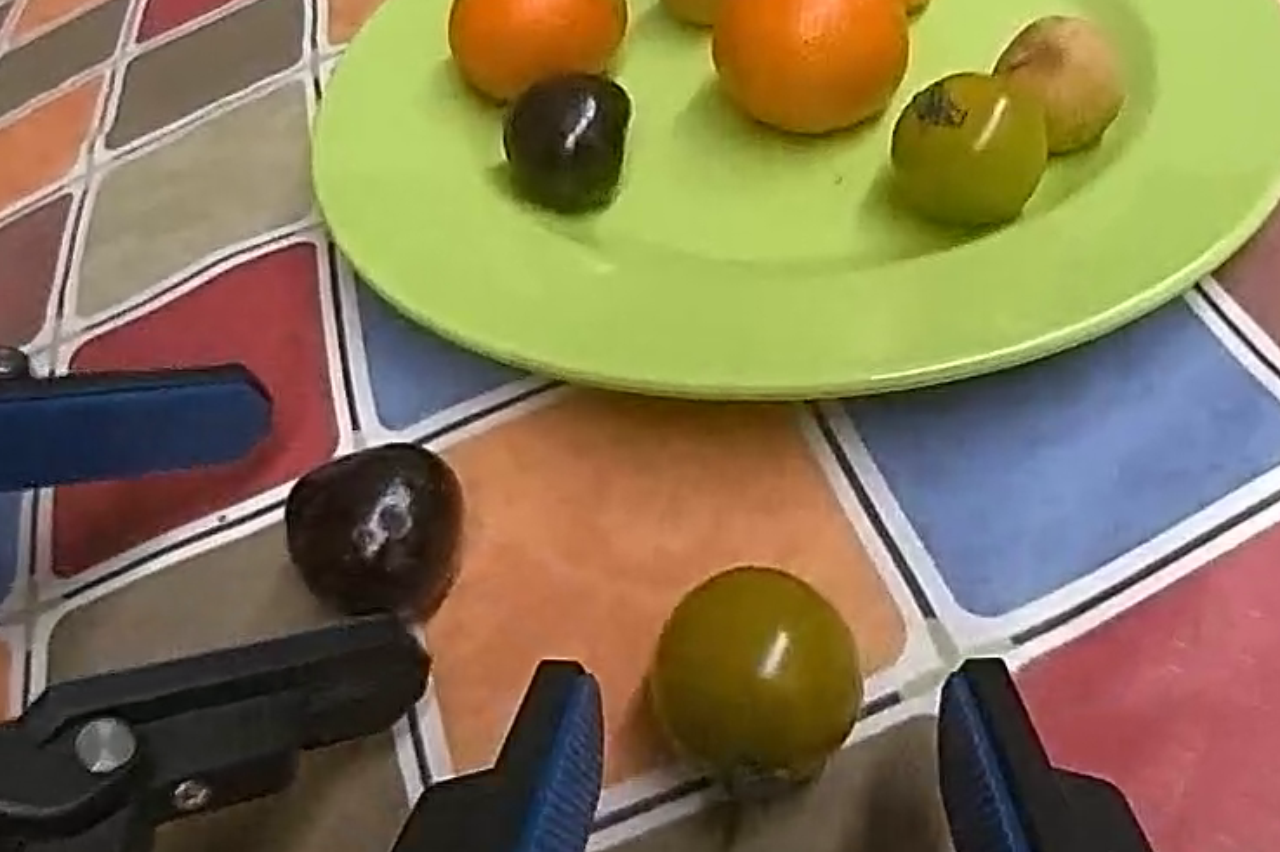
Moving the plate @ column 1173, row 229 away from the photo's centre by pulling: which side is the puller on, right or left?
Right.
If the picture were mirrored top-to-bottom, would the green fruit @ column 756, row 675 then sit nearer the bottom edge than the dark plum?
No.
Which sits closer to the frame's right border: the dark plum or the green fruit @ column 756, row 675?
The green fruit.
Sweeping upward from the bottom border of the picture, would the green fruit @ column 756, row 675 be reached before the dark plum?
Yes.
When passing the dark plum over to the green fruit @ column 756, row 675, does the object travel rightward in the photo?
Yes.
